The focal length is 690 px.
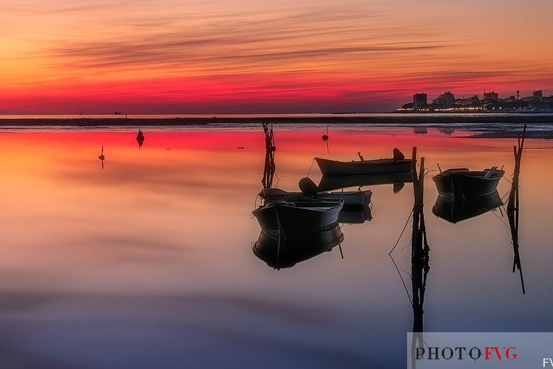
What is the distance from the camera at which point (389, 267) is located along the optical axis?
58.4 ft

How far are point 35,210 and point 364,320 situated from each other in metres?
17.7

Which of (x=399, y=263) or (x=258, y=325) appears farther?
(x=399, y=263)

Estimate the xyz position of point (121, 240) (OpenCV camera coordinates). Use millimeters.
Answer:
(-4766, 1730, 21072)

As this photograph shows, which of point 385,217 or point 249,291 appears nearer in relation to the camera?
point 249,291

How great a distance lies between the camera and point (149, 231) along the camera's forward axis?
895 inches

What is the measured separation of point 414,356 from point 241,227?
1239cm

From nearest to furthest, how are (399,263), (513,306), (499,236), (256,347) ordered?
(256,347) → (513,306) → (399,263) → (499,236)

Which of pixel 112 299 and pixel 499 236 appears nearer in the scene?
pixel 112 299

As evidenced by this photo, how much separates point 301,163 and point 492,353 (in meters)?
38.9

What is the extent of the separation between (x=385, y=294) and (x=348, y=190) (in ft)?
73.6

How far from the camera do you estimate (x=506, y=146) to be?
65.1 metres

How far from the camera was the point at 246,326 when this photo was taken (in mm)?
13037

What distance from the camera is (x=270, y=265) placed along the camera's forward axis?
1798 centimetres

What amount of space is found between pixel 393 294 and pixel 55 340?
7.24m

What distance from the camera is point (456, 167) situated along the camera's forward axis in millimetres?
44236

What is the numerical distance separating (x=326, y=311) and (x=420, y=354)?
105 inches

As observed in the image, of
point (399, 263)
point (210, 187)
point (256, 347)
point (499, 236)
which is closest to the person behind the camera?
point (256, 347)

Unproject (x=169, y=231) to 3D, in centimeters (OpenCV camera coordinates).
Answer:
(-355, 155, 2291)

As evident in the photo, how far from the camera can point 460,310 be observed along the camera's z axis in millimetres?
14131

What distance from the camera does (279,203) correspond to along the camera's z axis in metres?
20.2

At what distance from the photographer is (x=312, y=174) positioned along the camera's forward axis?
42.7 meters

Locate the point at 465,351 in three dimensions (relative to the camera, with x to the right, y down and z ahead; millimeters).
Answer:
(3168, 2794, 11851)
